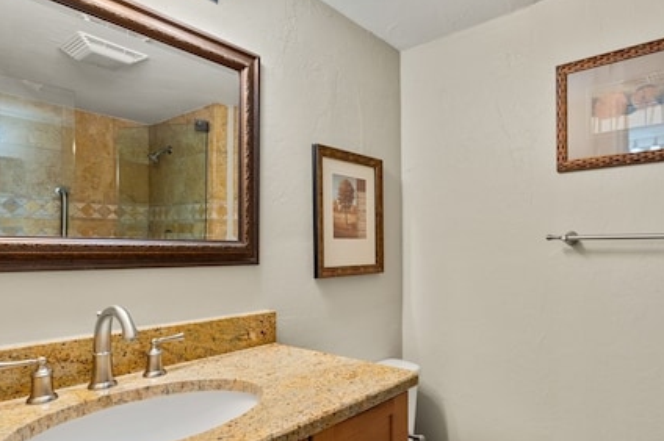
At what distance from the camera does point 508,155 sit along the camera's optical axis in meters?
1.74

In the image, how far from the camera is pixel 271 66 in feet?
5.28

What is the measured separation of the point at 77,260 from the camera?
116 centimetres

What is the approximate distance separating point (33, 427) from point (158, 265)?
0.47 meters

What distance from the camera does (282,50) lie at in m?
1.65

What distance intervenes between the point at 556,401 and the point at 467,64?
1.38 meters

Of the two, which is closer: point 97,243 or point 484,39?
point 97,243

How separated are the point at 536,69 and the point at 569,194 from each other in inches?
19.5

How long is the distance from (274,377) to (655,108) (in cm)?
143

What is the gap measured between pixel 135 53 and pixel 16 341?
2.46ft

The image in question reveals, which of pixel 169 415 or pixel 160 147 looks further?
pixel 160 147

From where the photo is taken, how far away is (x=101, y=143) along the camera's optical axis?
122 centimetres

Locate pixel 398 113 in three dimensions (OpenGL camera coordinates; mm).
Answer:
(313, 482, -2107)

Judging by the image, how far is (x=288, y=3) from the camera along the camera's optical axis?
169 cm

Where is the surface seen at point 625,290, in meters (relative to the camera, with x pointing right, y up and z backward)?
(0.99, -0.23, -1.41)

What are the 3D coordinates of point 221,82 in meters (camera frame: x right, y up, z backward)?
(-0.31, 0.40, -1.47)

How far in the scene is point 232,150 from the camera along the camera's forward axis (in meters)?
1.46

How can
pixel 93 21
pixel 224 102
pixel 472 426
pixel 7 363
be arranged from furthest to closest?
pixel 472 426 → pixel 224 102 → pixel 93 21 → pixel 7 363

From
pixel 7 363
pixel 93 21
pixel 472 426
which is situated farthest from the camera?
pixel 472 426

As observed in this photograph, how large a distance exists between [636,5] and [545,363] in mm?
1272

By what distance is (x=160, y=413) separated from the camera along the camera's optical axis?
1092 millimetres

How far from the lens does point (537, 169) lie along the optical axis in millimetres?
1652

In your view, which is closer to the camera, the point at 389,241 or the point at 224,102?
the point at 224,102
